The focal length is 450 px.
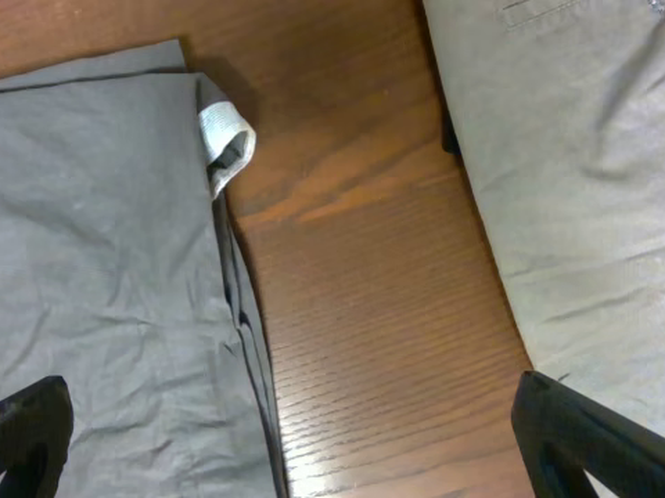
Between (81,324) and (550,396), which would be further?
(81,324)

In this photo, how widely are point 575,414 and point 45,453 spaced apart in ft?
0.32

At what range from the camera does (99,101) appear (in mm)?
257

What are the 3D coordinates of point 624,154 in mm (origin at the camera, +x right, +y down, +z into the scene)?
(147, -48, 241)

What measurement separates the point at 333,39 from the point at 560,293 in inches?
7.65

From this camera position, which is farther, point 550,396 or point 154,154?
point 154,154

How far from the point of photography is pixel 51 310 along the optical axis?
25.6 centimetres

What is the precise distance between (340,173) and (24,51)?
206mm

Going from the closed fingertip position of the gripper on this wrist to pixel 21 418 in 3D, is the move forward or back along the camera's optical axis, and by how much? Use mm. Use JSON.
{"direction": "back", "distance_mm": 17}

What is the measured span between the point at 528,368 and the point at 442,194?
0.12 metres

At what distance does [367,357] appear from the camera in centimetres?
27.2

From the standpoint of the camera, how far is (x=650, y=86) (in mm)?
238

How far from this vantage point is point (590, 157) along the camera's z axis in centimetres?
24.2

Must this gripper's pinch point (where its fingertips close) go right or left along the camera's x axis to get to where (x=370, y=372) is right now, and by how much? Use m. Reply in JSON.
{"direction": "right", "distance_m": 0.032}

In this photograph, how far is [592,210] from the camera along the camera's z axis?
9.67 inches

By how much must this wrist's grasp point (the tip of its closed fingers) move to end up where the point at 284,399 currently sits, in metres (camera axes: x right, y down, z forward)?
(-0.019, 0.056, 0.174)

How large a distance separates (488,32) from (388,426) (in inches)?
9.02

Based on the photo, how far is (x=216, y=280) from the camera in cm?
26.4

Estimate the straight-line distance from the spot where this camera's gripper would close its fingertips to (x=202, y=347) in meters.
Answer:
0.18

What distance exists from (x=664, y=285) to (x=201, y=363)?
0.26 meters

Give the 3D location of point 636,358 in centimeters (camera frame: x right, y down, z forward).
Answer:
(16.1, 5.9, 25.5)

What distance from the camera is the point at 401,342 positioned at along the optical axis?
274mm

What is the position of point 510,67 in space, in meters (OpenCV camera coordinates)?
(0.093, -0.096, 0.246)

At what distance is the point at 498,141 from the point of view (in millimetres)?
247
